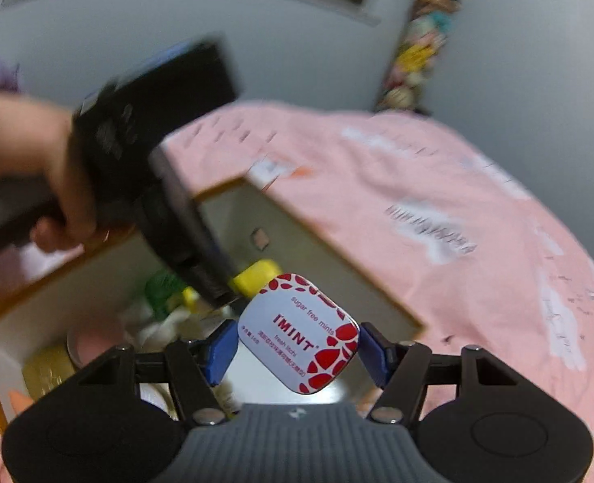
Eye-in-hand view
the box at (328, 250) farther than the mint tin at (300, 332) by - 5.2 inches
the spot at (540, 190) farther than the spot at (258, 4) by - 12.1 inches
the spot at (493, 75) farther than the spot at (40, 207) by - 49.0 inches
the spot at (353, 75) farther than the spot at (234, 125) by - 43.4 inches
real distance the mint tin at (300, 332) to the box at (328, 250) - 5.5 inches
camera-to-spot at (460, 233) distance - 18.7 inches
